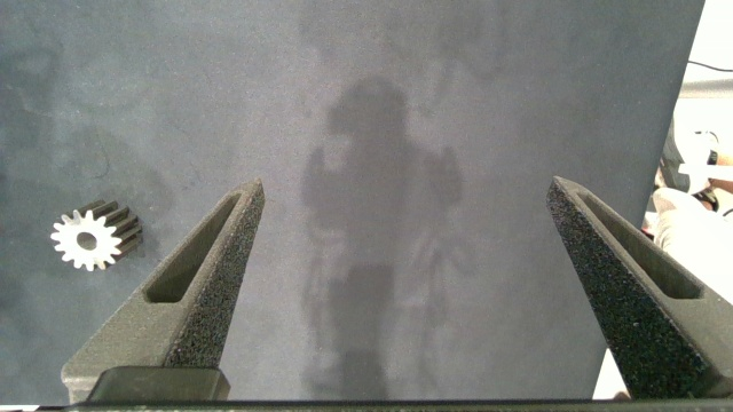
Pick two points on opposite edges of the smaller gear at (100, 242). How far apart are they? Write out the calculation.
Real size: about 4.8 cm
Edge pixels: (85, 206), (109, 264)
Apparent size = sqrt((109 - 85)^2 + (264 - 206)^2) = 63 px
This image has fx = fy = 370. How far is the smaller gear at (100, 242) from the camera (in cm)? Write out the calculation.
Distance from the camera = focal length * real size / apparent size = 370 * 4.8 / 63 = 28.2 cm
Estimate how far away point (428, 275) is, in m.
0.339
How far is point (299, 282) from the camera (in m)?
0.335
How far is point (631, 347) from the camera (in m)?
0.083
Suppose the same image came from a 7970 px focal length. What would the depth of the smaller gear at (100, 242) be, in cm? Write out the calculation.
Distance from the camera = focal length * real size / apparent size = 7970 * 4.8 / 63 = 607.2 cm
